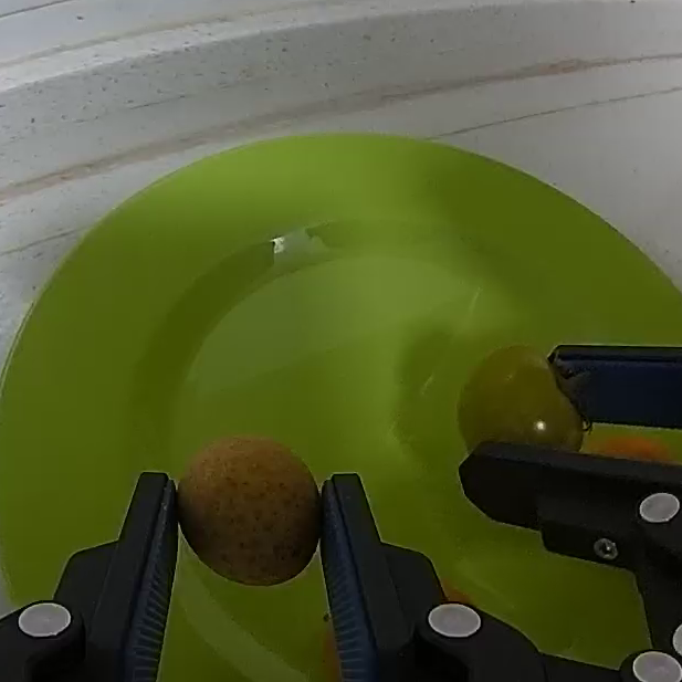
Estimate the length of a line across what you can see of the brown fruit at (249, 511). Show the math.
Actual span: about 2.6 cm
Edge pixels: (249, 437), (249, 584)
Span in pixels = 584 - 437 = 147 px
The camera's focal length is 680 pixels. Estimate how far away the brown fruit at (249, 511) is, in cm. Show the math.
Distance from the camera = focal length * actual span / span in pixels = 680 * 2.6 / 147 = 12.0 cm
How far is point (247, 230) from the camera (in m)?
0.209
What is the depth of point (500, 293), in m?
0.211
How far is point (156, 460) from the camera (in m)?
0.169
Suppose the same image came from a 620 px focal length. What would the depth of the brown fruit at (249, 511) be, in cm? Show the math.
Distance from the camera = focal length * actual span / span in pixels = 620 * 2.6 / 147 = 11.0 cm
